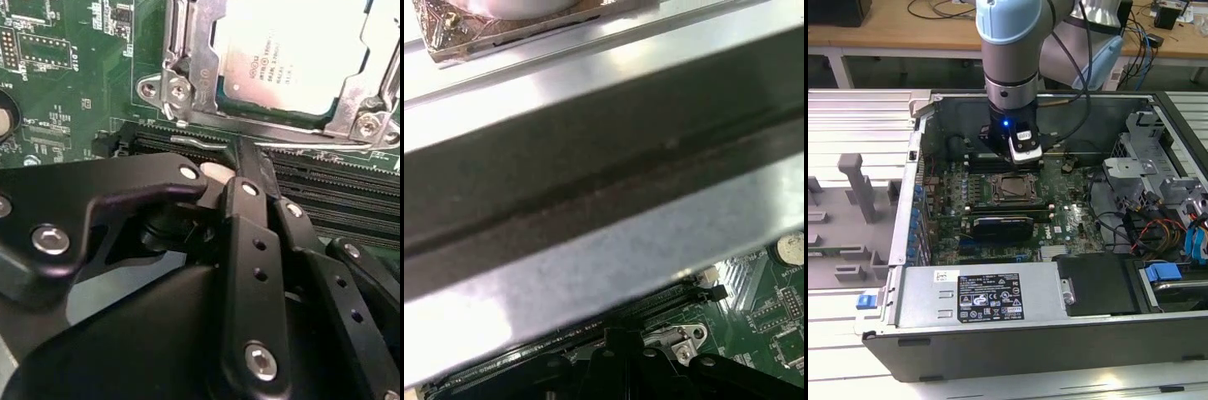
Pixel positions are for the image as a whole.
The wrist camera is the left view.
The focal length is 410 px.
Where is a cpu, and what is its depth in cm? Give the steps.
Location: (297, 46)
Edges: (222, 31), (365, 54)
Size in pixels = √((365 − 222)² + (54 − 31)²) = 145 px
Actual size ≈ 4.7 cm
Depth = focal length × actual size / size in pixels = 410 × 4.7 / 145 = 13.3 cm
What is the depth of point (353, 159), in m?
0.166
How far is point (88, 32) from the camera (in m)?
0.148
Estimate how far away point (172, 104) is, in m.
0.156
